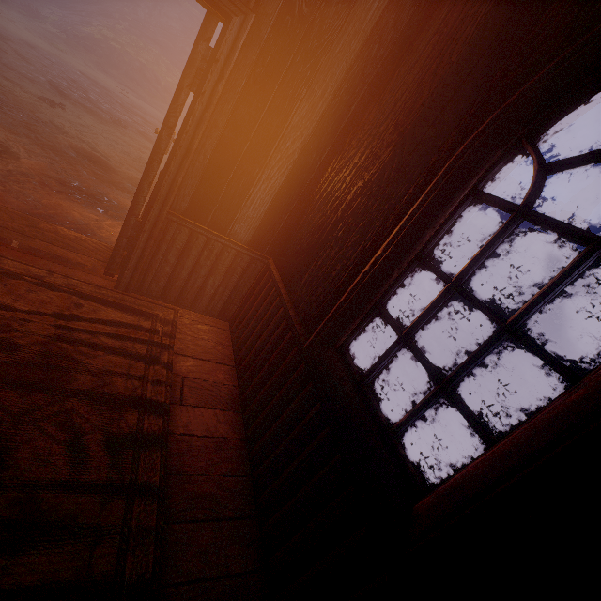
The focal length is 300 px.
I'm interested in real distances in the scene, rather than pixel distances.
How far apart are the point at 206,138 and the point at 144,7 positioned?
36163mm

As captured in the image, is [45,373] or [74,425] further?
[45,373]

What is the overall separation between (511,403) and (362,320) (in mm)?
12860

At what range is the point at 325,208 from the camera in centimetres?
247

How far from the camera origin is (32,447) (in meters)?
1.44

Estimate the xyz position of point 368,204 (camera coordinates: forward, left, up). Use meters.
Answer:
(2.01, -0.46, 0.65)

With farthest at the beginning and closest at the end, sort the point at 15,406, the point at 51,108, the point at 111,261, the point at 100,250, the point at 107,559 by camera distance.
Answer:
the point at 51,108 → the point at 100,250 → the point at 111,261 → the point at 15,406 → the point at 107,559

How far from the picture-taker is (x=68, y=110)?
8984 millimetres

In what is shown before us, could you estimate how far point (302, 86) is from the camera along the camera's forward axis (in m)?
2.26

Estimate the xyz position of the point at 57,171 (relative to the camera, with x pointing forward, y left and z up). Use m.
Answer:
(5.74, 4.64, 2.47)

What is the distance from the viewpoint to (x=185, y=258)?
2.72m

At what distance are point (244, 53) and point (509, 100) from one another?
170 cm

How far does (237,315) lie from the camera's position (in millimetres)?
3137

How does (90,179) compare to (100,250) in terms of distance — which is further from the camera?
(90,179)

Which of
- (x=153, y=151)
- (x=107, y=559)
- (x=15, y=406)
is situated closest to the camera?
(x=107, y=559)

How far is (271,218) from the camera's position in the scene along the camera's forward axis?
9.10 feet

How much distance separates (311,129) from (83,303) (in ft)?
7.42

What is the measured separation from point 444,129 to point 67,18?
33.1 m

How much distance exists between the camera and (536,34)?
140cm

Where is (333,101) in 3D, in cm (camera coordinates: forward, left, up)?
(237, -26, 157)

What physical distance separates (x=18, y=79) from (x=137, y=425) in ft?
40.2

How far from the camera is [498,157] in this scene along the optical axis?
1356mm
